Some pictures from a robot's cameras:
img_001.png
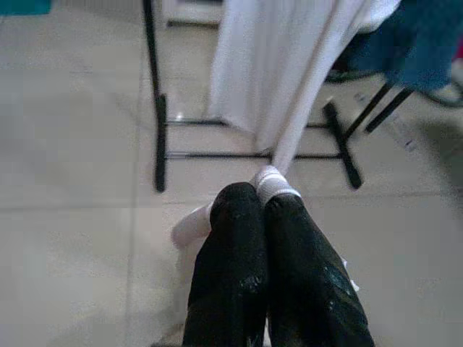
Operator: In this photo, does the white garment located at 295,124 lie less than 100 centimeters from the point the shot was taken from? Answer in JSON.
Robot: {"estimate": true}
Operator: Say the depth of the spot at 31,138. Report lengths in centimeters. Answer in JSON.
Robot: {"estimate_cm": 90.3}
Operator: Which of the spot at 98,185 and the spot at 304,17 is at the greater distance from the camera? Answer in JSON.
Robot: {"estimate": "spot at 98,185"}
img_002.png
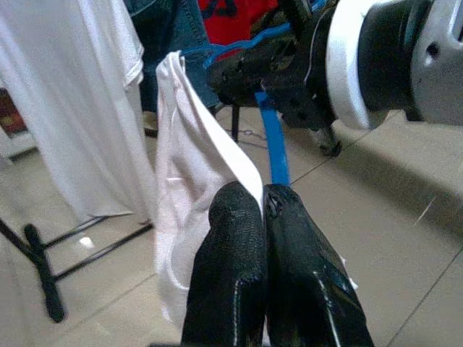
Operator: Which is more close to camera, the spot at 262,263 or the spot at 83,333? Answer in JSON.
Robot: {"estimate": "spot at 262,263"}
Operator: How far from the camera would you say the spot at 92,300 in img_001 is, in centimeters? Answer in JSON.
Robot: {"estimate_cm": 75.8}
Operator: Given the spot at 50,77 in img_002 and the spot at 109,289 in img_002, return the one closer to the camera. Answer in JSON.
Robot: {"estimate": "spot at 50,77 in img_002"}
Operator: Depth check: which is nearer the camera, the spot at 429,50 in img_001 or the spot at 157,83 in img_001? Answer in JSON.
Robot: {"estimate": "spot at 429,50 in img_001"}
